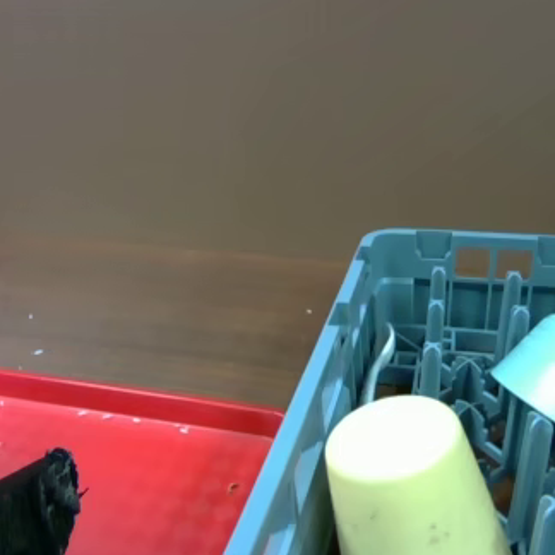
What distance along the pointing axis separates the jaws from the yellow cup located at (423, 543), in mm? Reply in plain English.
The remaining forward travel before the fingers are even with the yellow cup located at (423, 543) is 76 mm.
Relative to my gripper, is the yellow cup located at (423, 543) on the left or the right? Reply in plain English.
With the gripper as reference, the yellow cup located at (423, 543) sits to the right.
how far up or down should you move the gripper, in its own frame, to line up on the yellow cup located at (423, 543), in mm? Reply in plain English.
The up/down offset of the yellow cup located at (423, 543) from the tool axis, in the gripper frame, is 103 mm down.
